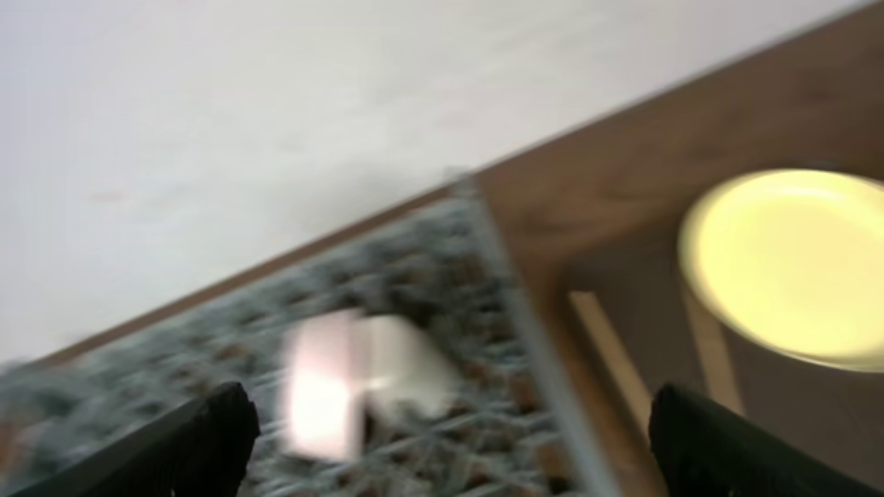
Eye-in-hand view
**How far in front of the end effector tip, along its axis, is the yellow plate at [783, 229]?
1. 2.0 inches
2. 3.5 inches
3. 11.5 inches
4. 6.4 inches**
3. 11.5 inches

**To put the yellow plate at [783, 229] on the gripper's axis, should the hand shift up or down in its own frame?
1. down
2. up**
1. down

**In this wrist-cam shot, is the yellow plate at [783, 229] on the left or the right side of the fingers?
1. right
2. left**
1. right

